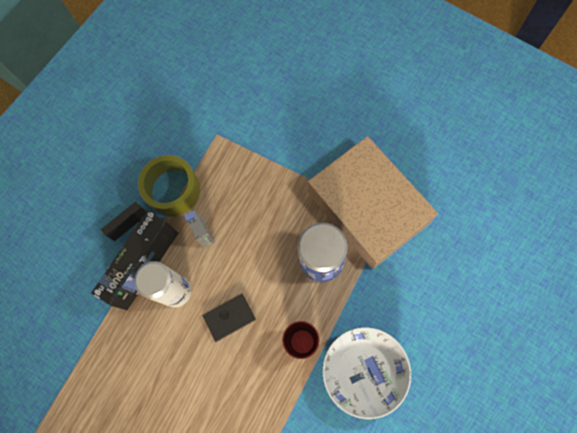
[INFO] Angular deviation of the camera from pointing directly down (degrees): 16
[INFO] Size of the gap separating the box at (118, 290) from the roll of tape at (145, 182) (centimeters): 1.3
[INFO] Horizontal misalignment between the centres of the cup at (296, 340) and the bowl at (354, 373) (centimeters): 10.7
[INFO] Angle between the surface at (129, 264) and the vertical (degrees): 89
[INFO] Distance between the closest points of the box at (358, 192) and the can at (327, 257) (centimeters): 1.9
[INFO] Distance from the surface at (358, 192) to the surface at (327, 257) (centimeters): 13.5
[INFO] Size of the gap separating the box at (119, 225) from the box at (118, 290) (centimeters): 2.9
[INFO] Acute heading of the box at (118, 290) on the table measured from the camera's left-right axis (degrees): 59
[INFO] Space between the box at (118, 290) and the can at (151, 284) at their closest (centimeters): 2.6
